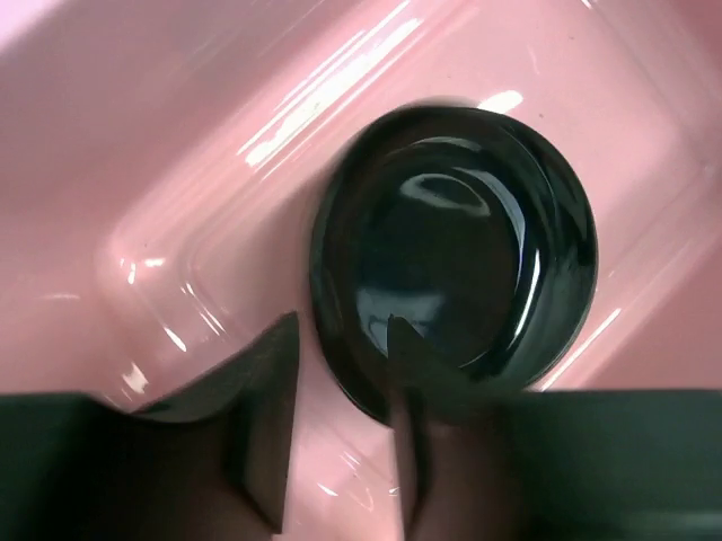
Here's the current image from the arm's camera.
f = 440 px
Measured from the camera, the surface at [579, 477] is 3.1 centimetres away.
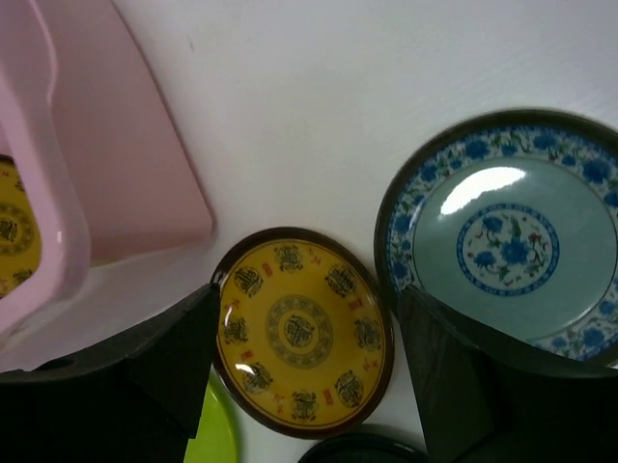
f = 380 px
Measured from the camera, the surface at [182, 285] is 32.3 centimetres away.
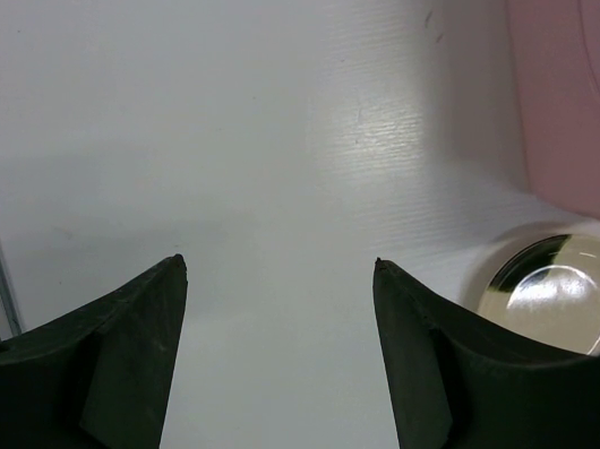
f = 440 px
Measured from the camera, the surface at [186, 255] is 34.3 centimetres away.
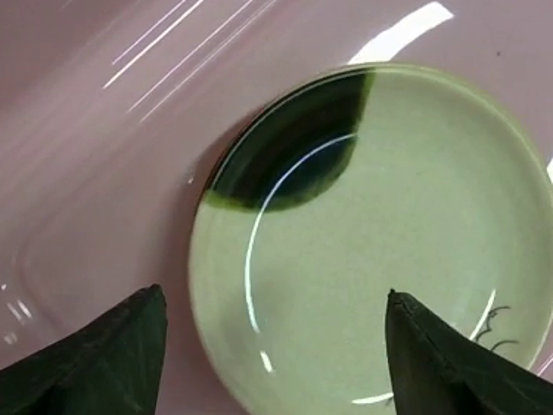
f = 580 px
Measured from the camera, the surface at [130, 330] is 11.7 centimetres away.
